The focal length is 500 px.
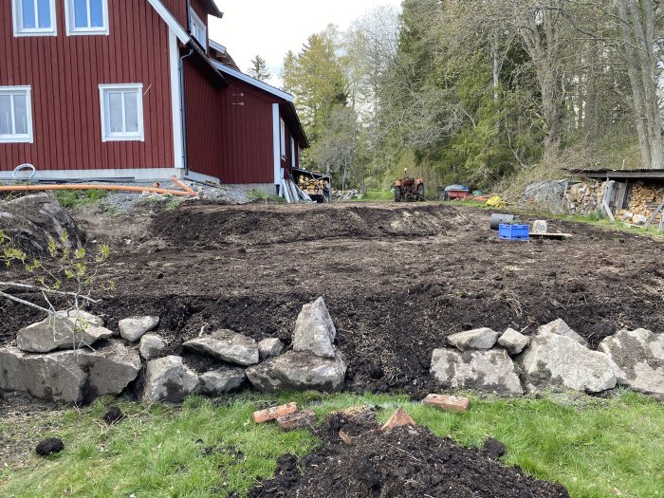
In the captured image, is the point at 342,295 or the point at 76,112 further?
the point at 76,112

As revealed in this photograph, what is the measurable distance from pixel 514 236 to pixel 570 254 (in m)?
1.94

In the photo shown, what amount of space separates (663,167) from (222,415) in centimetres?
1674

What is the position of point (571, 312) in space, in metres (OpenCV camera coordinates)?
(2.34, 0.62, 4.91)

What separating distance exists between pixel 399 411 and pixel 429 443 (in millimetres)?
342

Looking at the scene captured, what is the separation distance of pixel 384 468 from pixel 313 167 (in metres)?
42.5

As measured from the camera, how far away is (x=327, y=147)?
36469mm

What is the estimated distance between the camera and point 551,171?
55.3 ft

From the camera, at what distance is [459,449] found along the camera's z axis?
279 cm

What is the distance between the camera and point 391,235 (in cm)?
998

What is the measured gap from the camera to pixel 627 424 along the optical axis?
11.7 feet

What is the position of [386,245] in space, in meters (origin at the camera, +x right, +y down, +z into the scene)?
(0.92, -0.06, 8.47)

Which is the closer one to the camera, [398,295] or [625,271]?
[398,295]

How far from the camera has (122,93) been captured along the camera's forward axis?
1338cm

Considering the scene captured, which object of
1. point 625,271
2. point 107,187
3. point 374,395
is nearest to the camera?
point 374,395

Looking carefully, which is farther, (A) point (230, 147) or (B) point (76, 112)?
(A) point (230, 147)

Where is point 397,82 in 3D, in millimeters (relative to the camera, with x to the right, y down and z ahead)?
(3931, -9955, 30000)

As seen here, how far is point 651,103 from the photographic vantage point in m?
16.0

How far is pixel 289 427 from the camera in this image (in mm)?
3453

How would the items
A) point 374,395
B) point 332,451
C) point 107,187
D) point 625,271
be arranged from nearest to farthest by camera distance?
1. point 332,451
2. point 374,395
3. point 625,271
4. point 107,187

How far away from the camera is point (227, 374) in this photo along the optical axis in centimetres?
410

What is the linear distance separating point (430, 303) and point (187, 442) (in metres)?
2.58

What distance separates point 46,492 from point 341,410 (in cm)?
185
